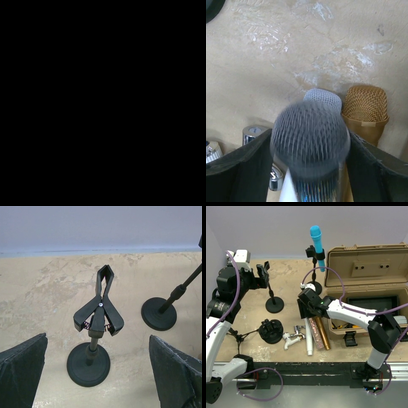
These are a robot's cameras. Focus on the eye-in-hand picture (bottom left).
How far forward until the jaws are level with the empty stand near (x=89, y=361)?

4.6in.

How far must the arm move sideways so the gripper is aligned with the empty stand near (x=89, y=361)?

Left by 1.5in.

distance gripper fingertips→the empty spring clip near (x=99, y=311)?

1.7in.

